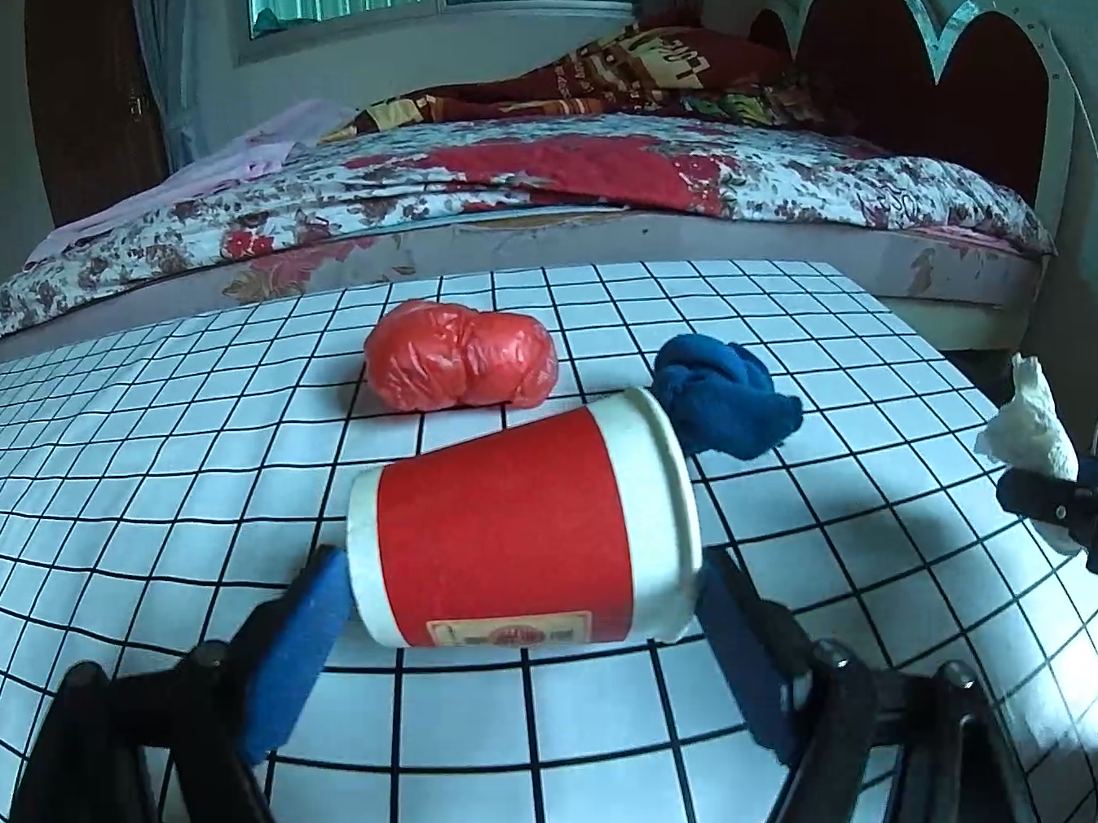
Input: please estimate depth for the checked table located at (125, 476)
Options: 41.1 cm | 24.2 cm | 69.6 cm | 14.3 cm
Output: 24.2 cm
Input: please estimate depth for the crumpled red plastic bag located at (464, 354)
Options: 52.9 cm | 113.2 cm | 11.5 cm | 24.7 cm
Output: 24.7 cm
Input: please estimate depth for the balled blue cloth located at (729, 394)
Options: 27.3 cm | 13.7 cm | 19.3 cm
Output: 19.3 cm
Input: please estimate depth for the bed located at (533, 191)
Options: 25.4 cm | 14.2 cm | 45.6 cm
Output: 45.6 cm
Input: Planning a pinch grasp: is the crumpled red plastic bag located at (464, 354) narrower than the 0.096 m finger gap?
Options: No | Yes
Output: Yes
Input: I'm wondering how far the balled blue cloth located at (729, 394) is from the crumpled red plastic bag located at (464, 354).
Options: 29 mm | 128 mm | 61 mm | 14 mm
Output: 128 mm
